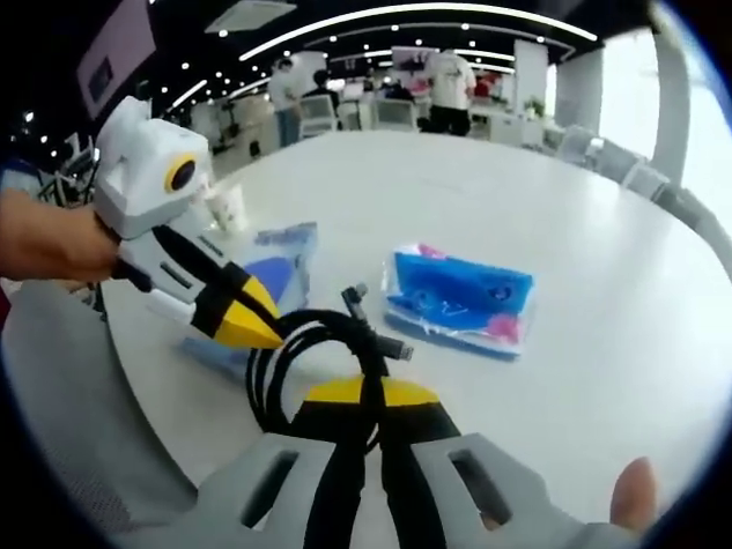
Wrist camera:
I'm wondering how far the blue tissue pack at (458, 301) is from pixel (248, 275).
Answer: 7.2 inches.
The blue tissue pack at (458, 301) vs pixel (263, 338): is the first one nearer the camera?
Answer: No.
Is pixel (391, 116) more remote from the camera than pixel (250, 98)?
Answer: No.
